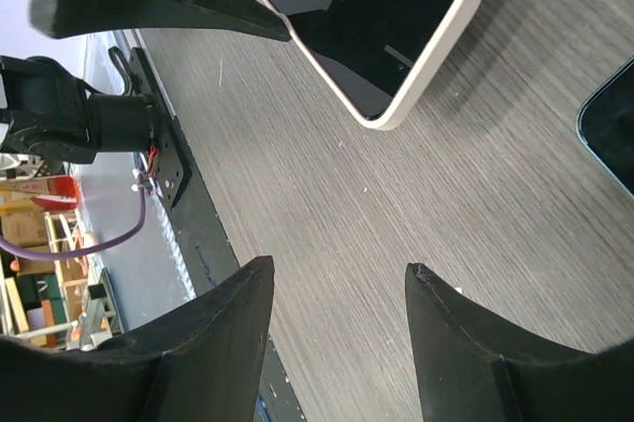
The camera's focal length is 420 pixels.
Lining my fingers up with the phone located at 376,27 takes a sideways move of 1.5 centimetres to the right.
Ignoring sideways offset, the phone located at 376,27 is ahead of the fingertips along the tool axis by 9.2 centimetres.
